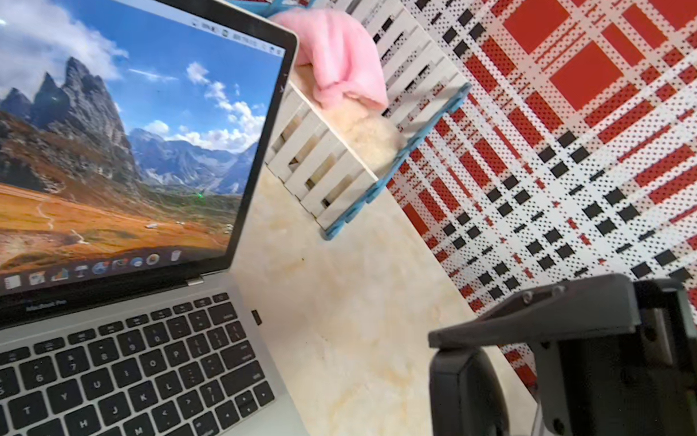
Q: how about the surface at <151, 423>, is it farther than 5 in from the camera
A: yes
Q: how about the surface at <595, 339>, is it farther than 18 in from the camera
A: no
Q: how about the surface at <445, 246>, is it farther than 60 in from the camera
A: no
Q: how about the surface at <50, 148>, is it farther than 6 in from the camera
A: yes
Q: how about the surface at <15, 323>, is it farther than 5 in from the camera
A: yes
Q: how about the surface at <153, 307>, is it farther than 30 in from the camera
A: no
